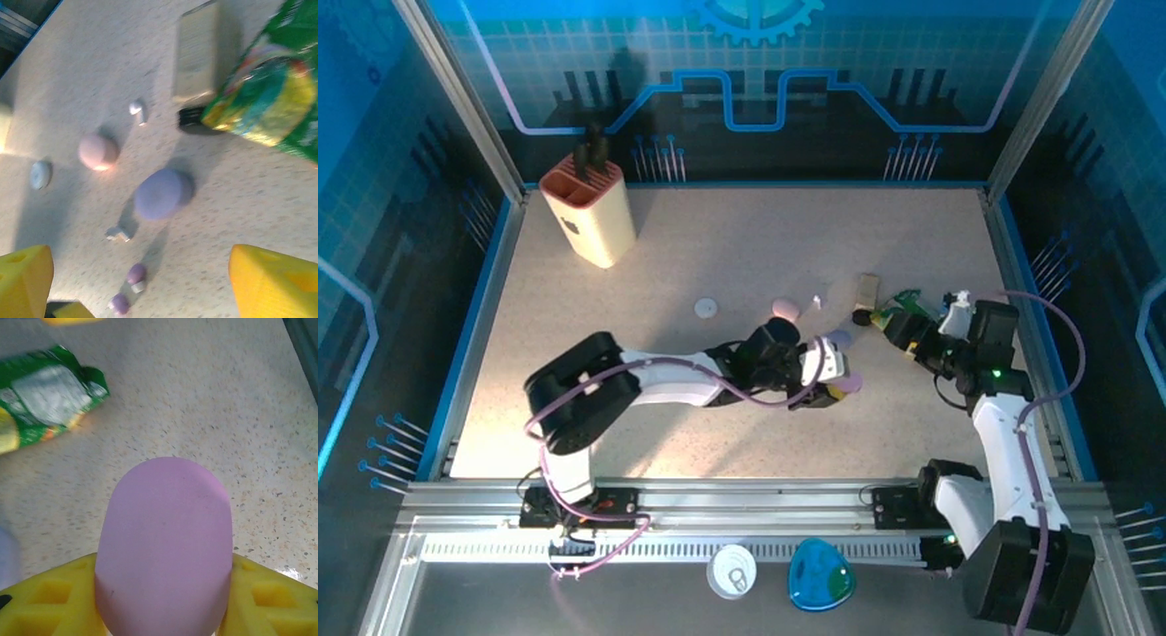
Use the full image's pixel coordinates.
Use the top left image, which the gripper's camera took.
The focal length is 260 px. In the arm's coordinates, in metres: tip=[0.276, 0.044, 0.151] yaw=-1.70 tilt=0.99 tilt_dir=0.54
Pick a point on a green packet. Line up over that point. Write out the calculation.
Green packet: at (268, 99)
Spot straight below the gripper: (271, 241)
Offset right in the picture ≈ 0.022 m
Offset up in the picture ≈ 0.096 m
Picture right, in the arm's axes = (cos(yaw), sin(yaw)) = (cos(-1.70), sin(-1.70)) = (-0.129, -0.992)
Picture up, in the arm's axes = (-sin(yaw), cos(yaw)) = (0.992, -0.129)
Move = offset right × picture right + offset up × picture up = 0.022 × (-0.129, -0.992) + 0.096 × (0.992, -0.129) = (0.092, -0.034) m
Target = tip + move = (0.276, 0.044) + (0.092, -0.034) = (0.368, 0.010) m
Distance to move = √(0.092² + (-0.034)²) = 0.098 m
Already lined up (within 0.02 m)? 0.098 ≥ 0.02, so no
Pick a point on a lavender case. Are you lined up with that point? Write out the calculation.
Lavender case: at (163, 193)
Spot straight below the gripper: (271, 241)
Offset right in the picture ≈ -0.078 m
Offset up in the picture ≈ 0.042 m
Picture right, in the arm's axes = (cos(yaw), sin(yaw)) = (cos(-1.70), sin(-1.70)) = (-0.129, -0.992)
Picture up, in the arm's axes = (-sin(yaw), cos(yaw)) = (0.992, -0.129)
Move = offset right × picture right + offset up × picture up = -0.078 × (-0.129, -0.992) + 0.042 × (0.992, -0.129) = (0.052, 0.072) m
Target = tip + move = (0.276, 0.044) + (0.052, 0.072) = (0.328, 0.116) m
Distance to move = √(0.052² + 0.072²) = 0.089 m
Lined up (within 0.02 m)? 0.089 ≥ 0.02, so no
